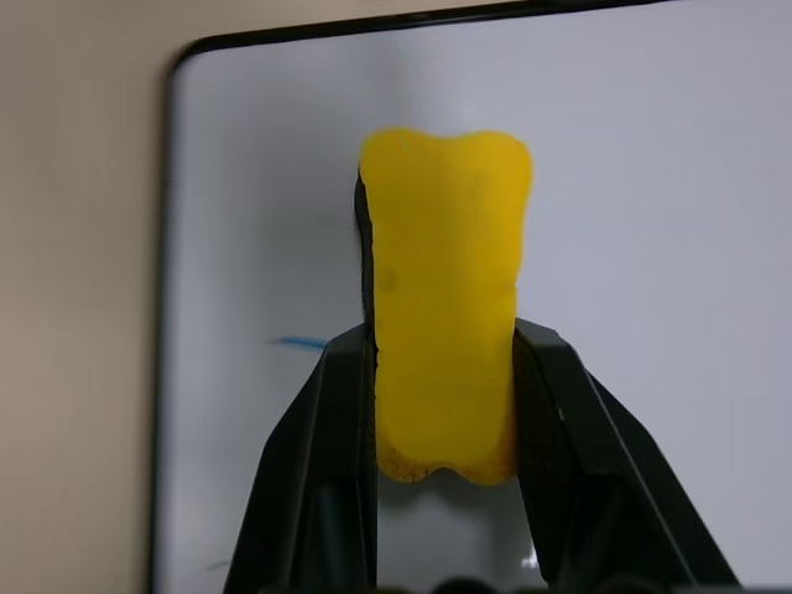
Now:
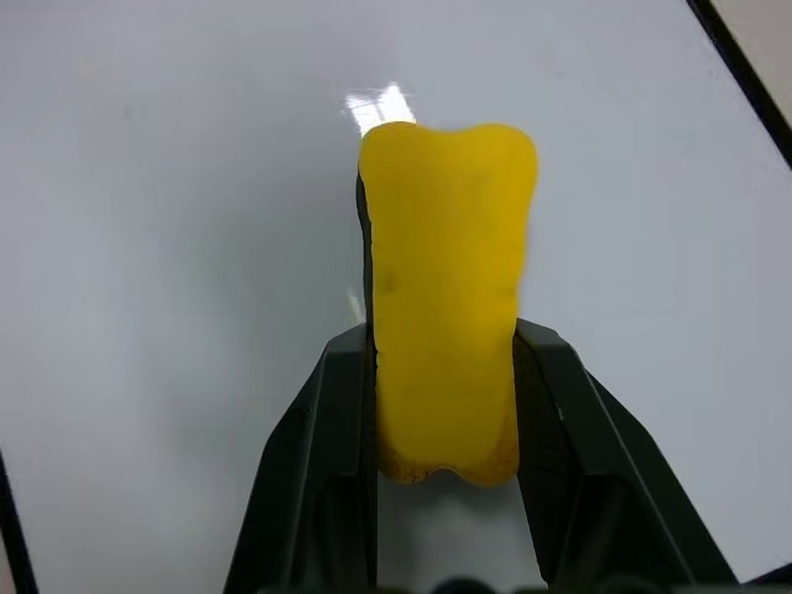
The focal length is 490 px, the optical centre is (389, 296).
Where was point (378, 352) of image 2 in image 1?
on the gripper
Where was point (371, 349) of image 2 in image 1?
on the gripper
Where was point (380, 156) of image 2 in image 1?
moved
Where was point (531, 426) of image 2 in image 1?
on the gripper
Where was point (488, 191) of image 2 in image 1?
moved
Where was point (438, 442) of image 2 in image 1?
moved
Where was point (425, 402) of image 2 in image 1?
moved
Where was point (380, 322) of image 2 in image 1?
moved
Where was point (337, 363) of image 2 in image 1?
on the gripper
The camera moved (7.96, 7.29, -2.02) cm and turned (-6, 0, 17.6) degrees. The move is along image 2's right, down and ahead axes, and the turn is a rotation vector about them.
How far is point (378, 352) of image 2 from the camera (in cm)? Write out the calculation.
Same point in image 1: it moves with the camera, so can't triangulate
Depth by eye ≈ 8.6 cm
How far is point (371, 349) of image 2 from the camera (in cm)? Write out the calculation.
Same point in image 1: it moves with the camera, so can't triangulate
Depth by eye ≈ 8.8 cm
